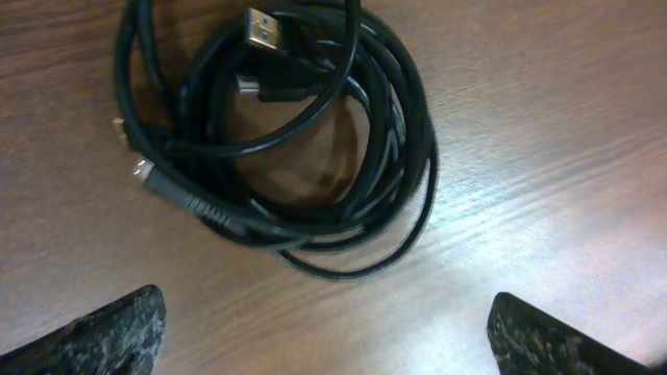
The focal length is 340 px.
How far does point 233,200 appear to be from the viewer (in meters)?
0.172

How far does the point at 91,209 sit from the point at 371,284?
6.63 inches

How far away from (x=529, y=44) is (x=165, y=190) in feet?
0.805

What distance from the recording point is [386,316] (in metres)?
0.245

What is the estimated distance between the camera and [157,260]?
0.177 metres

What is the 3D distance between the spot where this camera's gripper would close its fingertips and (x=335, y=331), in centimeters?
15.1

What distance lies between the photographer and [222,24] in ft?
0.525

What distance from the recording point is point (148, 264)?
176mm

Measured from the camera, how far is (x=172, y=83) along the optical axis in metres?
0.159

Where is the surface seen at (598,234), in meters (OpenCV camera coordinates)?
(0.250, 0.044, 0.316)

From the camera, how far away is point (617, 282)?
352 mm

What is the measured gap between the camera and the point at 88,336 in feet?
0.212

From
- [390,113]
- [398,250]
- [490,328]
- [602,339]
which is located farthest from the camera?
[602,339]

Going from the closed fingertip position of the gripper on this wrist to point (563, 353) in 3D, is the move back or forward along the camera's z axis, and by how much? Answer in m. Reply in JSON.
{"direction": "back", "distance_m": 0.027}

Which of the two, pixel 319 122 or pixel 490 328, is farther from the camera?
pixel 319 122

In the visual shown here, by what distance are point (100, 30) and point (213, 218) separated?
95 millimetres

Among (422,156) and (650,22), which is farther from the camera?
(650,22)

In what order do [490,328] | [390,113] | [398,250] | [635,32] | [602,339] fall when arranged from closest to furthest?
[490,328], [390,113], [398,250], [635,32], [602,339]

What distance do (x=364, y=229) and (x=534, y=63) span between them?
0.168 metres

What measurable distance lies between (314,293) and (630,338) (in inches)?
16.45

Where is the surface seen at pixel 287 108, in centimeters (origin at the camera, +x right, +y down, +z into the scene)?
(-2.5, -4.3, 18.1)

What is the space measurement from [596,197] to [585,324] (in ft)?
0.478

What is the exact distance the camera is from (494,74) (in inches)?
8.85

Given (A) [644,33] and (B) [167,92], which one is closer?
(B) [167,92]

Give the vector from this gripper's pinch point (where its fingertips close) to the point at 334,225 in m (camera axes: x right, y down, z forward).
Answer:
(0.001, -0.013, 0.091)

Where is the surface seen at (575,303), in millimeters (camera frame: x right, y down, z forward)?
(240, 115, 333)

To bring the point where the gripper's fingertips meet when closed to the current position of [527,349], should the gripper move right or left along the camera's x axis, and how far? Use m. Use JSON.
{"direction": "right", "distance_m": 0.047}
